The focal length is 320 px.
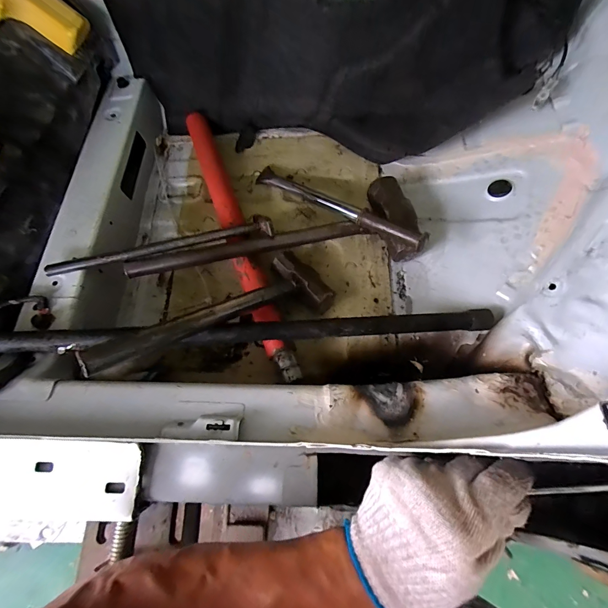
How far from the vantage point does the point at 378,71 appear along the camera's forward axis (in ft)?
1.76

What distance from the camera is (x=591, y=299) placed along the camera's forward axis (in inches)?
14.73

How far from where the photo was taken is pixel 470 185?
1.750 ft

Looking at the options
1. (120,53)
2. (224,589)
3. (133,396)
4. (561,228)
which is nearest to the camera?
(224,589)

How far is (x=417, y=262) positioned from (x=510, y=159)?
8.77 inches

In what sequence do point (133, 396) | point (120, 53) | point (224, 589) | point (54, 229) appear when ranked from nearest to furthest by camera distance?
point (224, 589), point (133, 396), point (54, 229), point (120, 53)

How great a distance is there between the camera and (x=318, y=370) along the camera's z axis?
18.17 inches

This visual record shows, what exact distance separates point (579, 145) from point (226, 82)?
1.939 ft

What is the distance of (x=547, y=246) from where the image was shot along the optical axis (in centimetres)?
44.3

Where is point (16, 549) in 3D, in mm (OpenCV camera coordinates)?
(-1141, 975, 1288)

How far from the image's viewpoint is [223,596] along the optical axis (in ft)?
0.76

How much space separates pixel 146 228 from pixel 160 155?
0.17m

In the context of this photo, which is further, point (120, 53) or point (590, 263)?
point (120, 53)

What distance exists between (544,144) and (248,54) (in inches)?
20.26

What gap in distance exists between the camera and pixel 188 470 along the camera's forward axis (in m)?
0.34

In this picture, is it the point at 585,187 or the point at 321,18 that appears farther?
the point at 321,18

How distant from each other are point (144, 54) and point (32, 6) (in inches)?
7.72

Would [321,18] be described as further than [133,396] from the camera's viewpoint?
Yes

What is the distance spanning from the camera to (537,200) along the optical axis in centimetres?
47.9

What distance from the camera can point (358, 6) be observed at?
19.53 inches

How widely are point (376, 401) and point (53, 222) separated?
0.54m

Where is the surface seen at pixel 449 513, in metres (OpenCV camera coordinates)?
(0.090, 0.130, 0.201)

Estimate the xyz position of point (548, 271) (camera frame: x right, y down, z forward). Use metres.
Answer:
(0.315, -0.042, 0.418)
